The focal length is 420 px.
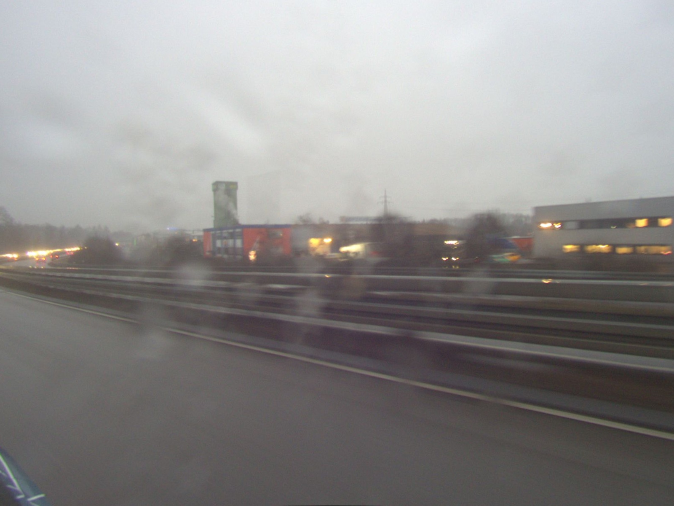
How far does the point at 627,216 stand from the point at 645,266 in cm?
4709

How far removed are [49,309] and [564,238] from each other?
7278 centimetres

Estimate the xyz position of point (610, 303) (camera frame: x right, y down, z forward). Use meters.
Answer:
(3.08, 0.56, 4.75)

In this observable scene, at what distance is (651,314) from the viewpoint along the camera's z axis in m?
4.82

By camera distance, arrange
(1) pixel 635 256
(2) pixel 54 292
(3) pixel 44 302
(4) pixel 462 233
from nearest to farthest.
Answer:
(3) pixel 44 302, (2) pixel 54 292, (1) pixel 635 256, (4) pixel 462 233

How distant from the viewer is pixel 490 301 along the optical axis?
18.9 ft

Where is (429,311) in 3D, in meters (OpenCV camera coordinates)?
(1.31, 0.80, 5.92)

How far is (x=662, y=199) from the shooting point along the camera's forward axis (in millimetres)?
57767

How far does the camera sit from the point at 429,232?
29.6m

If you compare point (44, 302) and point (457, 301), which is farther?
point (44, 302)

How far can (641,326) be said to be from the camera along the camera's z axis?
4377 mm

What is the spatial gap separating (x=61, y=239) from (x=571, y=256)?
85.5 ft

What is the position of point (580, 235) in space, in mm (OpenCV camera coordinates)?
(38742, -2796, 67037)

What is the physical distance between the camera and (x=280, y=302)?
7.85m

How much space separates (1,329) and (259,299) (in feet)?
19.7

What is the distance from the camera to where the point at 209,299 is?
381 inches

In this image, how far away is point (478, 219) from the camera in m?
44.7

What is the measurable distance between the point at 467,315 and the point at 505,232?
139 ft

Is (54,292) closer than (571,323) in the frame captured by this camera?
No

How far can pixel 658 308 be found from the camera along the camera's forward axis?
15.0 ft

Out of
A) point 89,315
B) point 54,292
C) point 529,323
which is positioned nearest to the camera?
point 529,323

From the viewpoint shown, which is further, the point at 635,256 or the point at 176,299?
the point at 635,256

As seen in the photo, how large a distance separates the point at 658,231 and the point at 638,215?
10.6 ft
